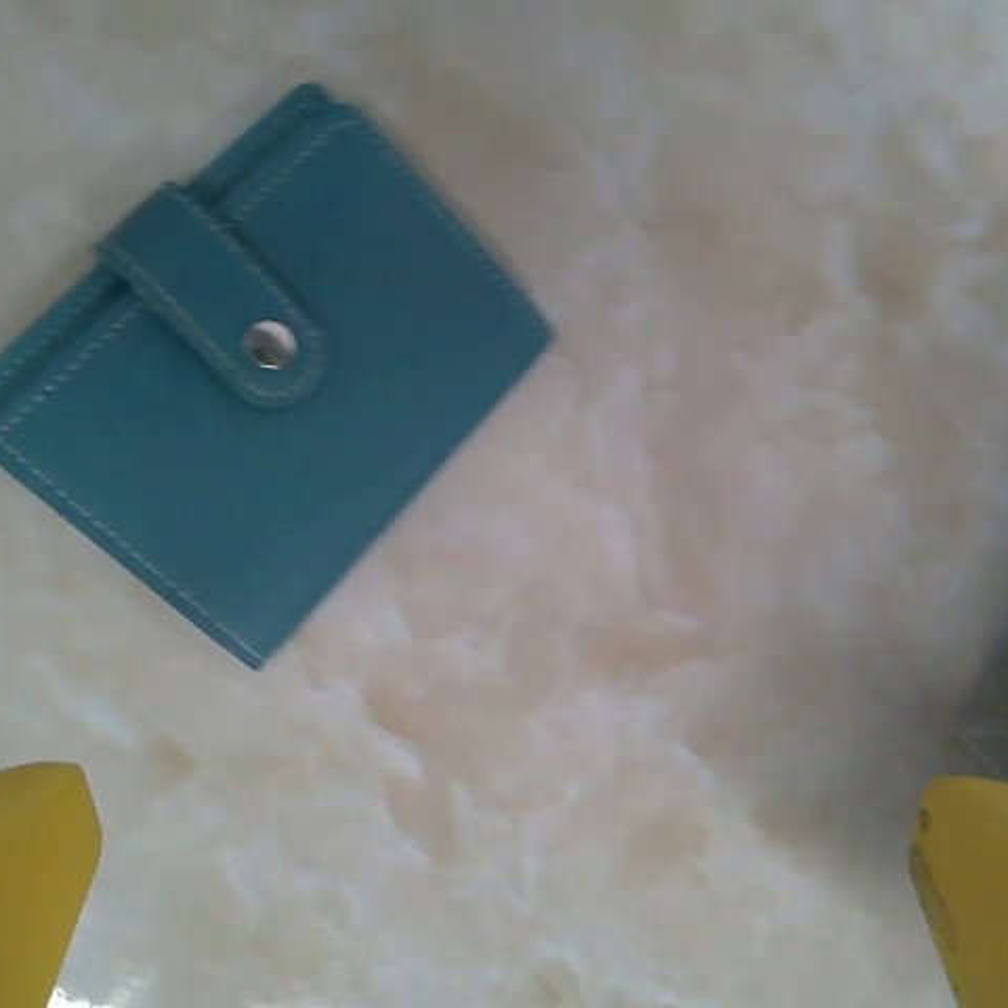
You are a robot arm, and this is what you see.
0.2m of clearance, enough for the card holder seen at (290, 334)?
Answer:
Yes.
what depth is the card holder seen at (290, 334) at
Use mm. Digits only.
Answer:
170
